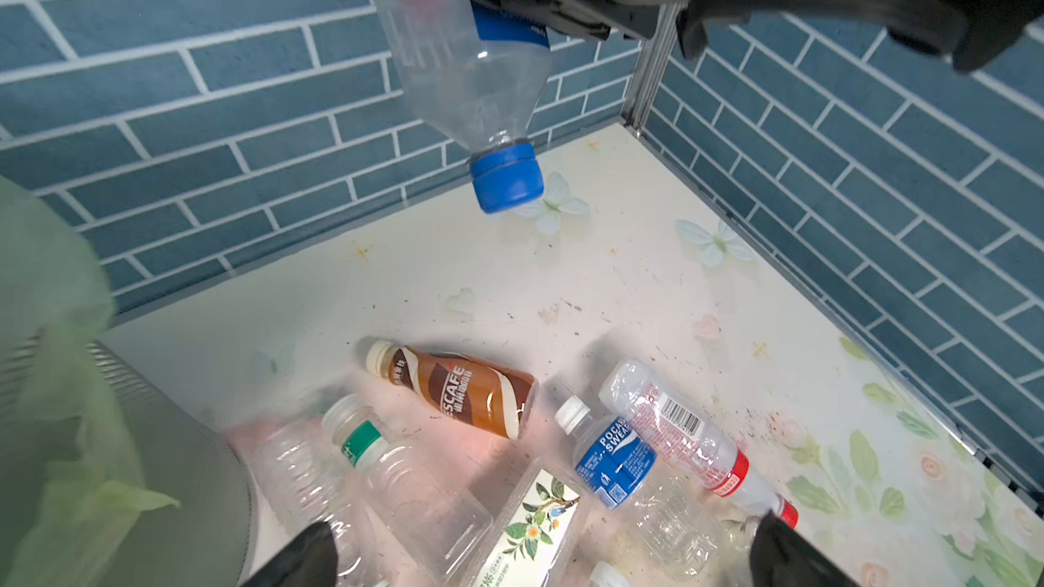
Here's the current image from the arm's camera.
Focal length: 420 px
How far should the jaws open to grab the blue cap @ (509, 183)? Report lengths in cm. 3 cm, roughly.
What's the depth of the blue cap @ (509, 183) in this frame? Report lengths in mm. Depth: 170 mm.
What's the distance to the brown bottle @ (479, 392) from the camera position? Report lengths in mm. Maybe 377 mm.
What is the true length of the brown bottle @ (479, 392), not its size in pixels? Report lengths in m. Best guess, 0.17 m.
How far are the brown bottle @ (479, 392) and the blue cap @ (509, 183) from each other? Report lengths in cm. Just about 25 cm.
